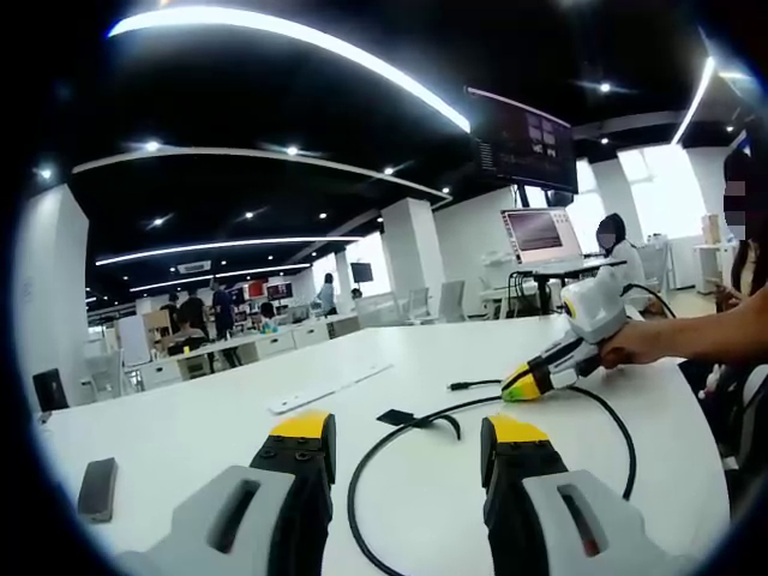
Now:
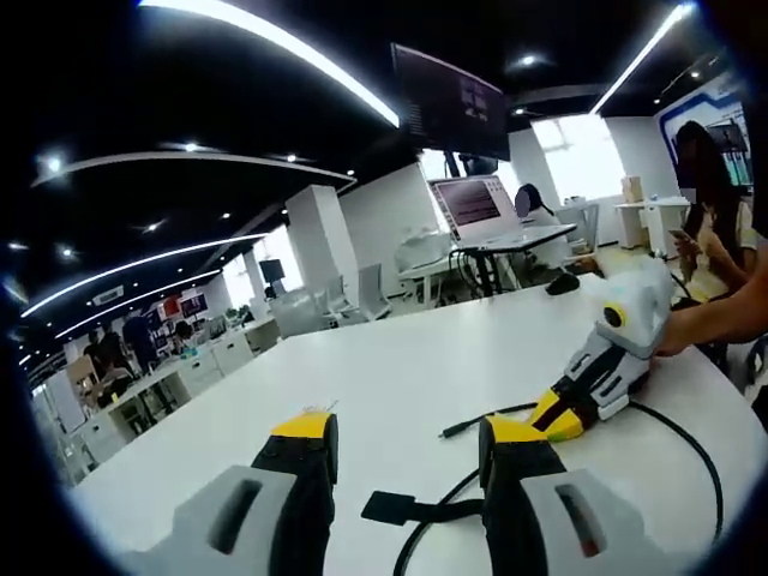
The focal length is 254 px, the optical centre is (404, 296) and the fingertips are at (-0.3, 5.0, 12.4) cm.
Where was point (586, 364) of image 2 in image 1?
[556, 348]
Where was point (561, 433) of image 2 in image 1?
[520, 393]
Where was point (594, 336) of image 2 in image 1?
[569, 331]
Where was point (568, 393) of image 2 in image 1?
[535, 365]
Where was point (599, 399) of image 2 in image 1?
[552, 369]
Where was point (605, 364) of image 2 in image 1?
[568, 349]
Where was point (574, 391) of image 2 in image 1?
[539, 364]
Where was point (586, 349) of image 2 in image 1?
[561, 340]
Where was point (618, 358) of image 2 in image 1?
[577, 344]
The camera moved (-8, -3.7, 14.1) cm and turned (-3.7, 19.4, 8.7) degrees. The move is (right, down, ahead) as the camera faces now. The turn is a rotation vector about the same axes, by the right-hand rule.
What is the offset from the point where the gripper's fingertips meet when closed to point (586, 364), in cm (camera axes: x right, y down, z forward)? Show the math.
Match in image 1: (556, 348)
Lens distortion: too large to triangulate
Depth by eye ≈ 19.8 cm
Right of the camera ≈ 18.1 cm
Down from the camera ≈ 6.7 cm
Offset = (right, down, depth) - fingertips = (18.1, 6.7, 19.8) - (-0.3, 5.0, 12.4) = (18.4, 1.7, 7.4) cm
Is that point where the fingertips would close? no
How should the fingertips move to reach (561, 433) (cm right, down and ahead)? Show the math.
Match in image 1: (520, 393)
Lens distortion: too large to triangulate
Depth by eye ≈ 17.0 cm
Right of the camera ≈ 14.0 cm
Down from the camera ≈ 12.3 cm
Offset = (right, down, depth) - fingertips = (14.0, 12.3, 17.0) - (-0.3, 5.0, 12.4) = (14.3, 7.3, 4.6) cm
Is that point where the fingertips would close? no
